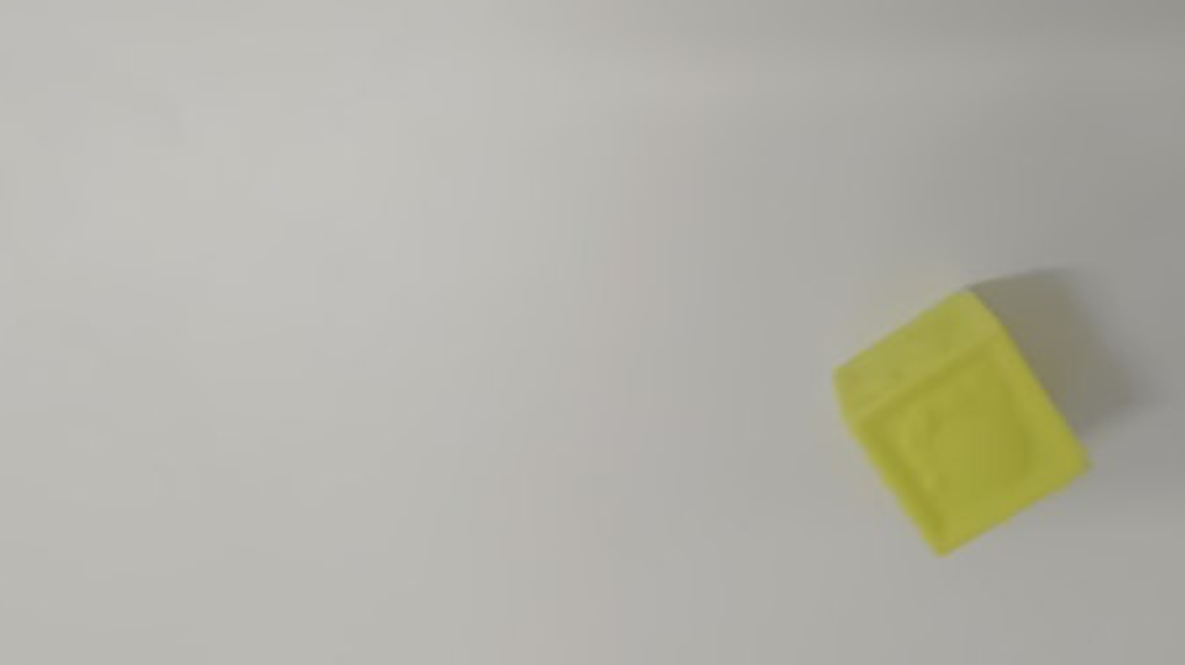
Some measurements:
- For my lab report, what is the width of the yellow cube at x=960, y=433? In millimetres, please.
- Approximately 54 millimetres
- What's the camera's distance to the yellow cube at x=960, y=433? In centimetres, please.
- Approximately 40.3 centimetres
